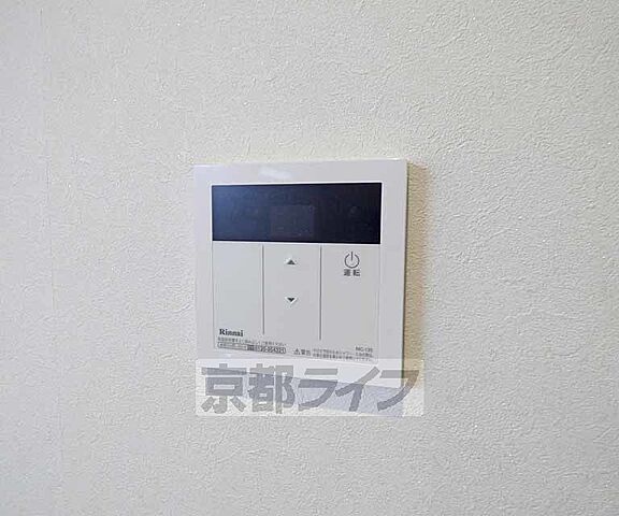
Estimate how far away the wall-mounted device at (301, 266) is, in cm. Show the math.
Edges: (195, 266), (405, 266)
Real size ≈ 12.2 cm
Size in the image = 405 − 195 = 210 px
Focal length ≈ 370 px
Depth = focal length × real size / size in the image = 370 × 12.2 / 210 = 21.5 cm
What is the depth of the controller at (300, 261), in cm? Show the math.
Edges: (196, 258), (406, 258)
Real size ≈ 12.2 cm
Size in the image = 406 − 196 = 210 px
Depth = focal length × real size / size in the image = 370 × 12.2 / 210 = 21.5 cm
